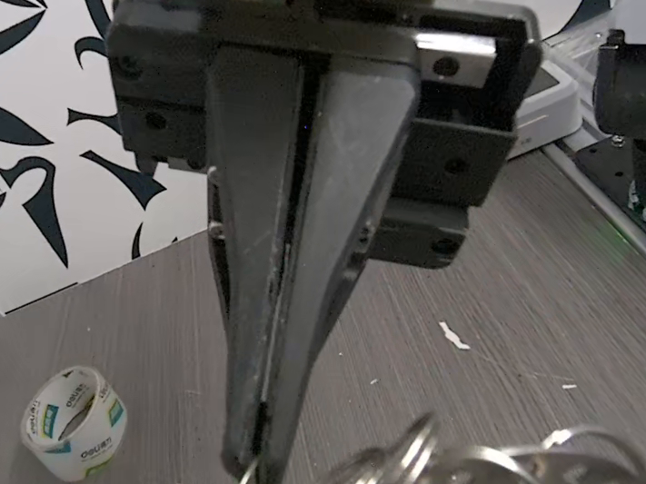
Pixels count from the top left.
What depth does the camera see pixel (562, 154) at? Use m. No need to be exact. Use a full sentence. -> Relative to the camera, pixel (562, 154) sits at a depth of 0.62 m.
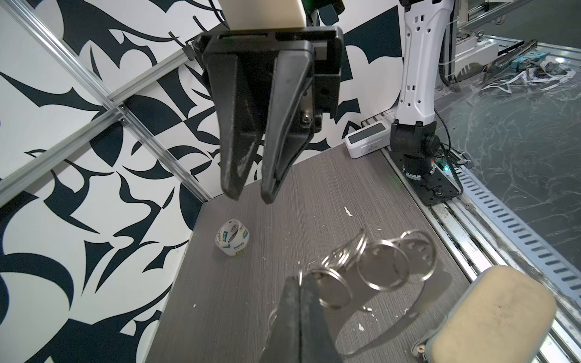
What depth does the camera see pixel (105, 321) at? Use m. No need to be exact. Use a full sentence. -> Relative to the camera, pixel (105, 321) sits at a depth of 0.47 m.
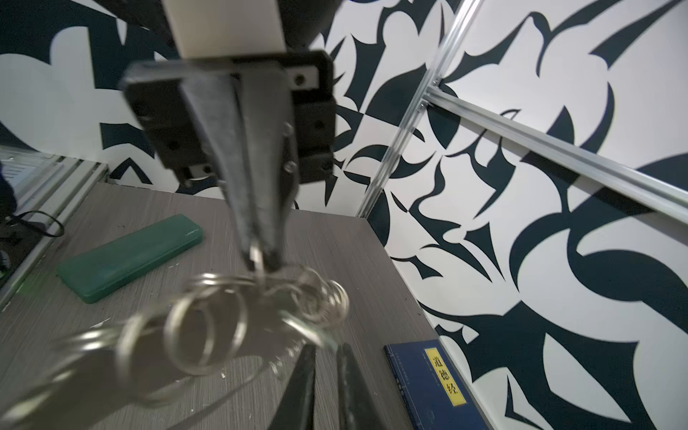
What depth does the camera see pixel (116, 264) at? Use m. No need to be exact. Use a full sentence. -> Relative to the camera, pixel (116, 264) sits at a depth of 0.38 m.
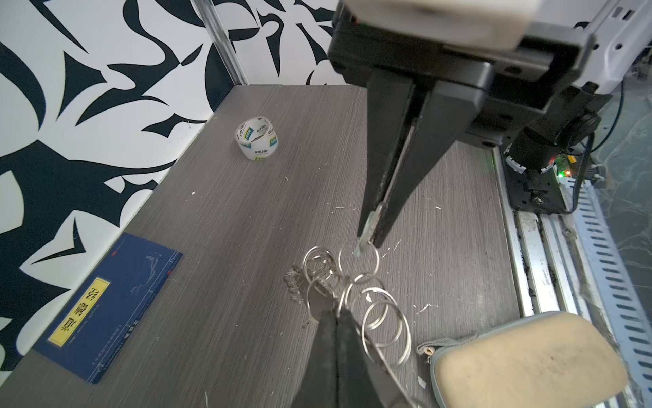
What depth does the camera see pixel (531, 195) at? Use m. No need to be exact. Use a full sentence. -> Relative to the camera, pixel (531, 195) sits at a depth of 0.37 m.
